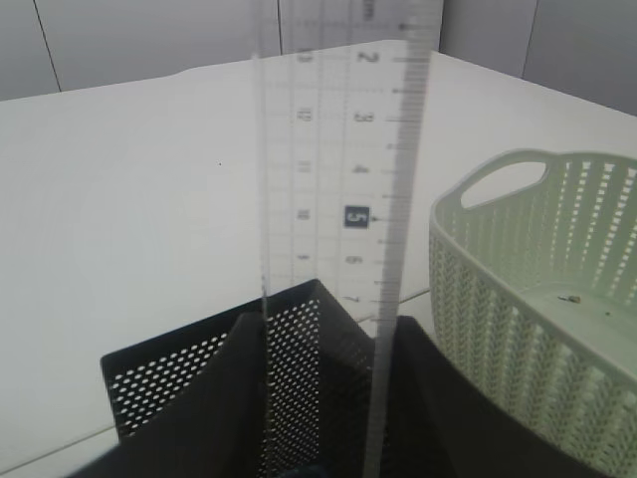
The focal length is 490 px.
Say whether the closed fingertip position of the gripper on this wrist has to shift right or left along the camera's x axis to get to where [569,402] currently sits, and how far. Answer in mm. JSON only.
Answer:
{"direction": "right", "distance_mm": 88}

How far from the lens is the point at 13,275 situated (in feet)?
1.11

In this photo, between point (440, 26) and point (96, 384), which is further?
point (440, 26)

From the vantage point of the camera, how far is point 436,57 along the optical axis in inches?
31.27

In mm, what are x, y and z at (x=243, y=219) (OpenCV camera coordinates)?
(-62, -3, 396)

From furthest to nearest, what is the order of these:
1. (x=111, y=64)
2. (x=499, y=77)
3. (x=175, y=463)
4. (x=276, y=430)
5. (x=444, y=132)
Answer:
(x=111, y=64) → (x=499, y=77) → (x=444, y=132) → (x=276, y=430) → (x=175, y=463)

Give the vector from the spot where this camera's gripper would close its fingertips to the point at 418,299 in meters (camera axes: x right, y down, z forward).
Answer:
(0.061, 0.017, 0.192)

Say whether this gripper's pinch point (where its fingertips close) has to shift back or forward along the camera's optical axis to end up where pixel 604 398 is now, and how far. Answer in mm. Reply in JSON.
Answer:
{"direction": "forward", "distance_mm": 43}

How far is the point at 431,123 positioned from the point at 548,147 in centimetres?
12.6

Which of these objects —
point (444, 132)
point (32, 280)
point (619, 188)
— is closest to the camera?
point (619, 188)

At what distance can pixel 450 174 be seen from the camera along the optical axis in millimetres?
454

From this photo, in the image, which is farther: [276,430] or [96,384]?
[96,384]

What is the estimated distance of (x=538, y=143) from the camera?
507mm

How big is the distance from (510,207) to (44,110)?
576 mm

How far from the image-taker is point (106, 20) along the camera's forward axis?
2.468ft

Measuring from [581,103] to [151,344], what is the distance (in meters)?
0.62

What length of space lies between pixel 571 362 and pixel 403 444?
0.371 ft

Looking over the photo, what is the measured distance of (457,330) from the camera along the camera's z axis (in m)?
0.23

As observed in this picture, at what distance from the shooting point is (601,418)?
168 mm

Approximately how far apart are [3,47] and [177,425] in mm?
816

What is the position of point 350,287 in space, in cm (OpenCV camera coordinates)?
(0.7, 1.3, 10.2)

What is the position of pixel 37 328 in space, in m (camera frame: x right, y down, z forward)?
(-0.169, 0.063, 0.297)

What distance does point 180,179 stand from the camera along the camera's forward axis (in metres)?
0.46

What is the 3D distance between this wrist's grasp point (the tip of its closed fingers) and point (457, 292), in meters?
0.12

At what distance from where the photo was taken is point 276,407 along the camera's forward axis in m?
0.11

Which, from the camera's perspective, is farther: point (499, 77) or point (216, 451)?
point (499, 77)

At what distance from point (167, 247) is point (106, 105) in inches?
13.70
